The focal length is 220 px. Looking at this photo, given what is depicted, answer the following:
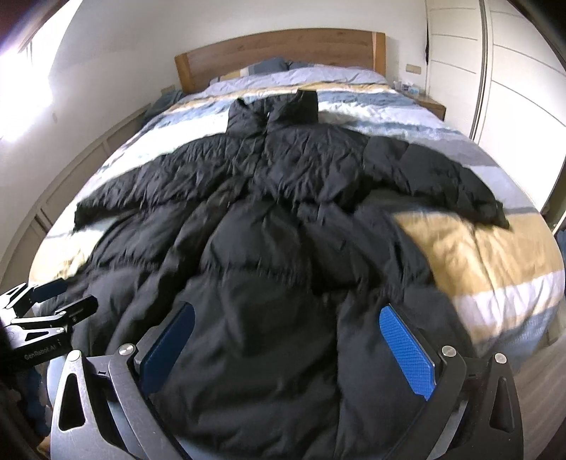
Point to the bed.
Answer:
(495, 262)

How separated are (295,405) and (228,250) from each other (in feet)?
0.592

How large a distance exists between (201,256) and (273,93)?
4.028 ft

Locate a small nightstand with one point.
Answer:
(425,103)

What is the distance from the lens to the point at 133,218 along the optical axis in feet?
1.148

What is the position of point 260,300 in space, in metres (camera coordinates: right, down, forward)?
(-0.025, 0.057, 0.201)

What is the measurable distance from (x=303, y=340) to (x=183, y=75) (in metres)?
2.254

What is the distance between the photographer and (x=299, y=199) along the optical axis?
330 mm

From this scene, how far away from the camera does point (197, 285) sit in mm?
215

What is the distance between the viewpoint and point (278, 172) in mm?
362

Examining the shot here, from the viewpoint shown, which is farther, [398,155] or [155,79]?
[155,79]

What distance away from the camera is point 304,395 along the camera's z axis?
0.141 metres

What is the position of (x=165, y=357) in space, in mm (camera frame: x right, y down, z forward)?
(-50, 48, 70)

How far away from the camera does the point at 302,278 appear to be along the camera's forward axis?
0.231 metres

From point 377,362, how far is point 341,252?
0.483ft

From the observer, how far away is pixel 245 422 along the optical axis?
4.51 inches

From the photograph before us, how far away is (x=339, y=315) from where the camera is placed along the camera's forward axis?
0.702ft

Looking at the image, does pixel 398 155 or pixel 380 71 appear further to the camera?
pixel 380 71
